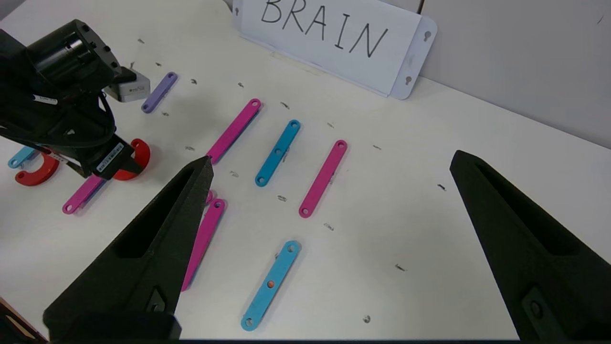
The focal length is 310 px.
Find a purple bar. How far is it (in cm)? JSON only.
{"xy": [160, 92], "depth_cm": 52.5}
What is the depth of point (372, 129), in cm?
47.3
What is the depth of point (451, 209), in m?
0.417
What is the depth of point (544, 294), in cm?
8.0
